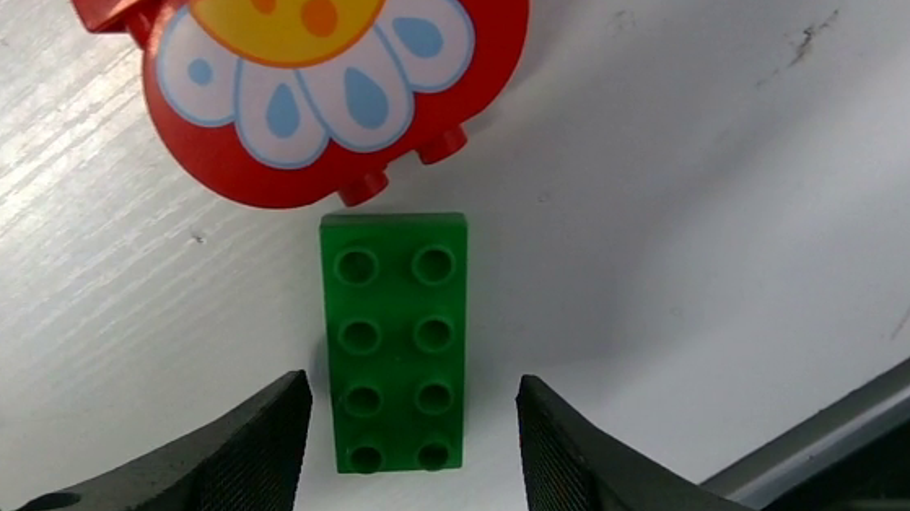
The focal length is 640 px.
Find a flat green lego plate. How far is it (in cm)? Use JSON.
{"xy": [398, 340], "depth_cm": 14.2}
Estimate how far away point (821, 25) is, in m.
0.133
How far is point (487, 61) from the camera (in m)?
0.102
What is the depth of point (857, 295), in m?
0.159
